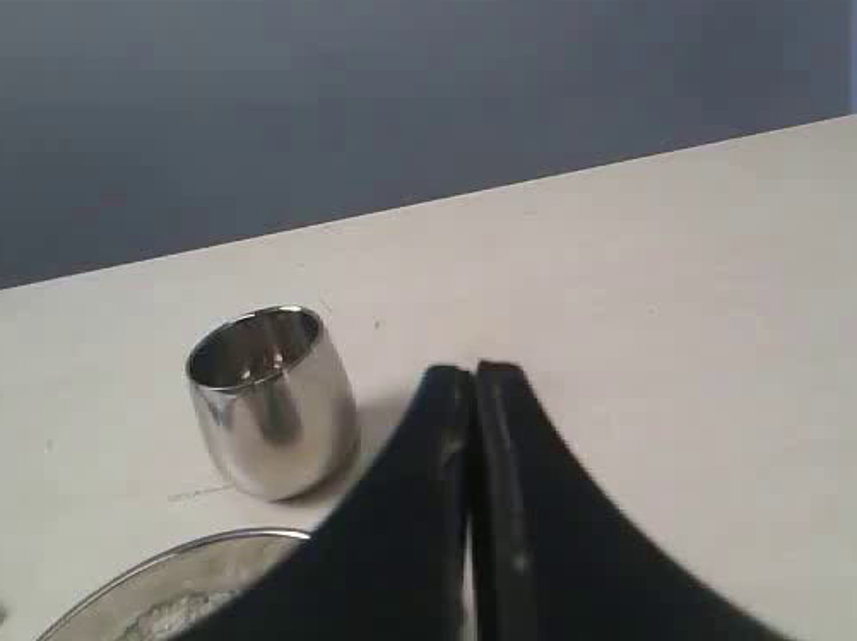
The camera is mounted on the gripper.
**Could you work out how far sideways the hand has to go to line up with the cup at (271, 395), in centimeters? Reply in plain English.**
With respect to the gripper tips, the lateral displacement of the cup at (271, 395) is 9 cm to the left.

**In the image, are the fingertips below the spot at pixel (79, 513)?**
No.

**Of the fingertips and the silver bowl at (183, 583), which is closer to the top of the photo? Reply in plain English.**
The fingertips are nearer the top of the photo than the silver bowl at (183, 583).

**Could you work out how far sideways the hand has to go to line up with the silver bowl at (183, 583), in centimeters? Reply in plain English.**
With respect to the gripper tips, the lateral displacement of the silver bowl at (183, 583) is 11 cm to the left.

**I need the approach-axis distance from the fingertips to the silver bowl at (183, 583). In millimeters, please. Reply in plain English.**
Along the gripper's pointing direction, the silver bowl at (183, 583) lies ahead of the fingertips by 140 mm.

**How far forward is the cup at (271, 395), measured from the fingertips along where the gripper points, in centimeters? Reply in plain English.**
In the gripper's forward direction, the gap from the tips to the cup at (271, 395) measures 23 cm.

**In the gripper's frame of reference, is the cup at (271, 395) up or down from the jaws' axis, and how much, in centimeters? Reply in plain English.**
The up/down move of the end effector in its own frame that lines it up with the cup at (271, 395) is 14 cm down.

